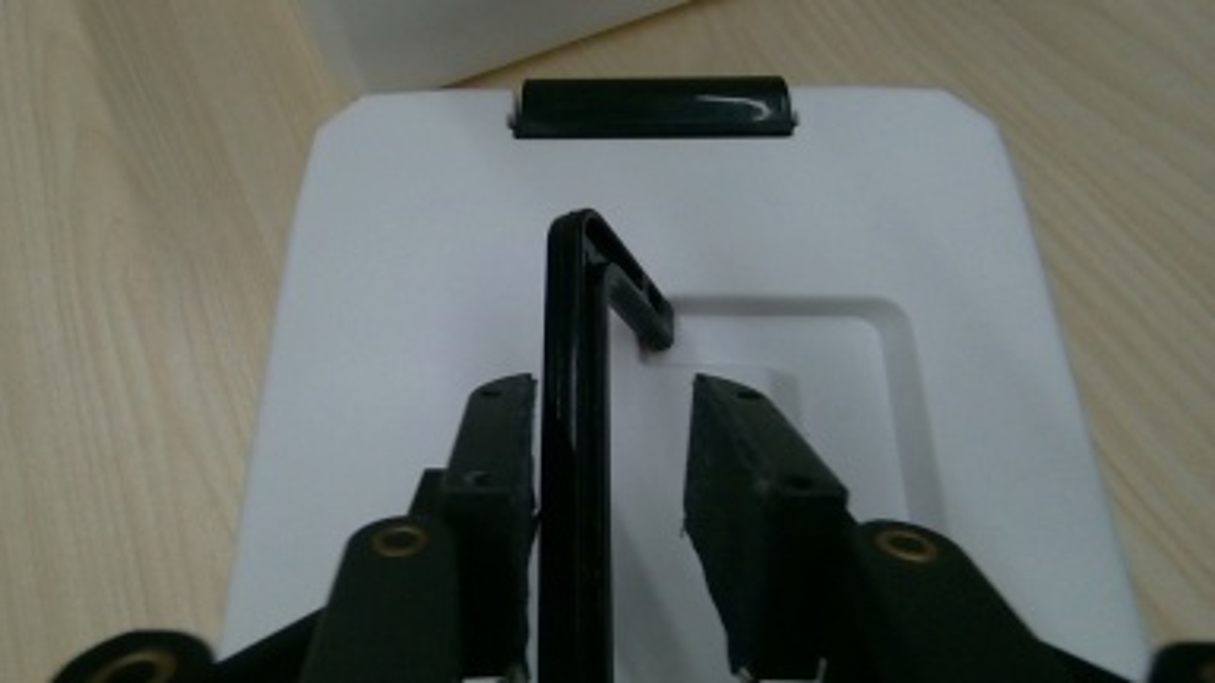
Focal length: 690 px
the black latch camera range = 168 millimetres.
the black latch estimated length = 68 millimetres.
